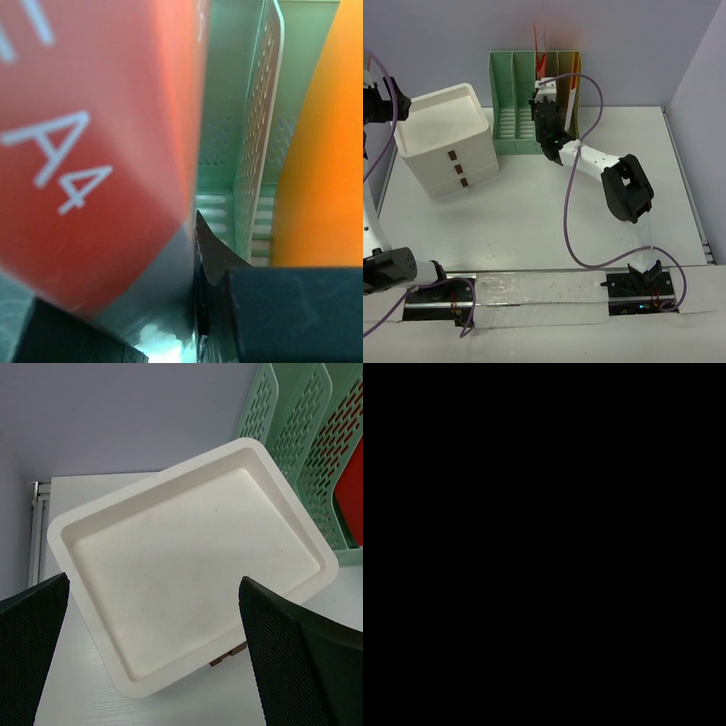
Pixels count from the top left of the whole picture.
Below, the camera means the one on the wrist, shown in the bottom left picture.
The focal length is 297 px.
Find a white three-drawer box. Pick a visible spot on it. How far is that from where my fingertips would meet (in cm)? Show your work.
Where the fingertips would meet: pixel (151, 581), depth ≈ 14.9 cm
White three-drawer box: pixel (188, 553), depth ≈ 33.5 cm
Forward = object depth − fingertip depth = 33.5 − 14.9 = 18.6 cm
Right of the fingertips ≈ 3.3 cm
Down from the fingertips ≈ -1.0 cm
Straight-line distance = √(forward² + right² + down²) = √(18.6² + 3.3² + (-1.0)²) = 18.9 cm
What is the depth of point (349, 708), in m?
0.063
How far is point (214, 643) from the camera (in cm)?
29.0
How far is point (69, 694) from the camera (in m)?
0.489
